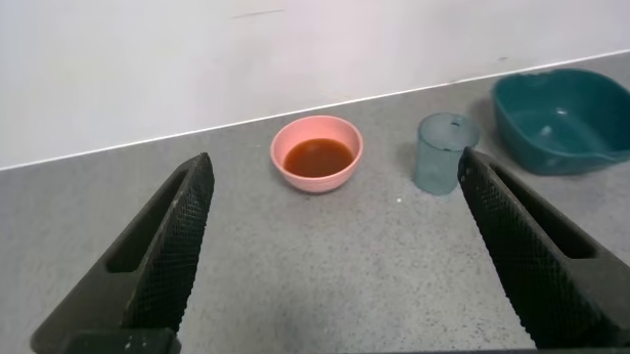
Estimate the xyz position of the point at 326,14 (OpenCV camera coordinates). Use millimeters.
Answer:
(21, -287, 581)

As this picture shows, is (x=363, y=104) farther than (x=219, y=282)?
Yes

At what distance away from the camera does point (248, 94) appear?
668mm

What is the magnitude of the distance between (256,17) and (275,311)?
47.4cm

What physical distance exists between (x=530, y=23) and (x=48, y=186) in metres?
1.012

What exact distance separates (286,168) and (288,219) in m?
0.087

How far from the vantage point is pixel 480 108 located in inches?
26.12

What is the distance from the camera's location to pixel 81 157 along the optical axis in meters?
0.690

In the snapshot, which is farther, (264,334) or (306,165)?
(306,165)

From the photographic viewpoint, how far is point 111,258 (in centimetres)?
7.6

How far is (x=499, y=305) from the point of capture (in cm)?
42.1

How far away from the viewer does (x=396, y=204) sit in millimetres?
536

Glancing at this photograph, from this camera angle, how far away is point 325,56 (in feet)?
2.088

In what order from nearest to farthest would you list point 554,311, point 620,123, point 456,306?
point 554,311
point 456,306
point 620,123

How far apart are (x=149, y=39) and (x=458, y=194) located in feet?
1.912

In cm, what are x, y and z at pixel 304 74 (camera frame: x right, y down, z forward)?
(-2.1, -20.5, 65.6)

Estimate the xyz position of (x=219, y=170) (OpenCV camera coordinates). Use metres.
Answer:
(-0.181, -0.013, 0.624)

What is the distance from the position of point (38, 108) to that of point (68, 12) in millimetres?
214

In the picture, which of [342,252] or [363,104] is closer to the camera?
[342,252]

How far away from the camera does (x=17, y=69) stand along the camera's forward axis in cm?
56.1

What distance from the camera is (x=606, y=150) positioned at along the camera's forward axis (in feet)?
1.810

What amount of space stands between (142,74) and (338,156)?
39.1cm

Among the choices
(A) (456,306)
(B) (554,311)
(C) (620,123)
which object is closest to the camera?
(B) (554,311)
